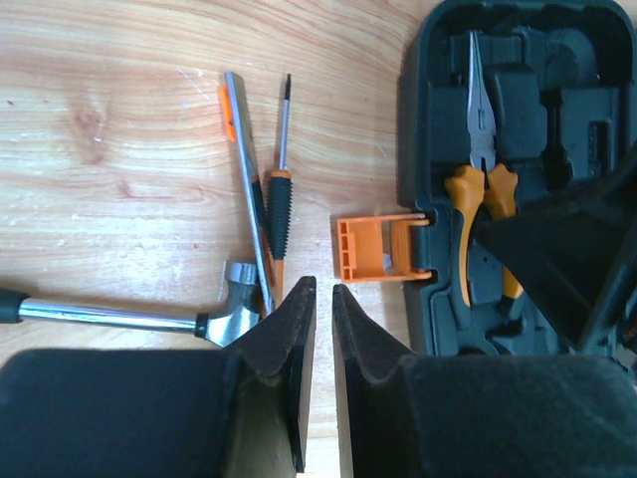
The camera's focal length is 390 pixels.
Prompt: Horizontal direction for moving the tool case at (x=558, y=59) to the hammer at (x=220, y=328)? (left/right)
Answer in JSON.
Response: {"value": "left"}

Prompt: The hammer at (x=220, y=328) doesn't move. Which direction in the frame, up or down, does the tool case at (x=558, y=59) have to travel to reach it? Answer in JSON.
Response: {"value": "down"}

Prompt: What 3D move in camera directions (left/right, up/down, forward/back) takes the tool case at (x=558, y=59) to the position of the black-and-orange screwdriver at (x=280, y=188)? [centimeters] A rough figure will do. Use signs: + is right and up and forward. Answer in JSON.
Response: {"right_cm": -16, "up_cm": -8, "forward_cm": -3}

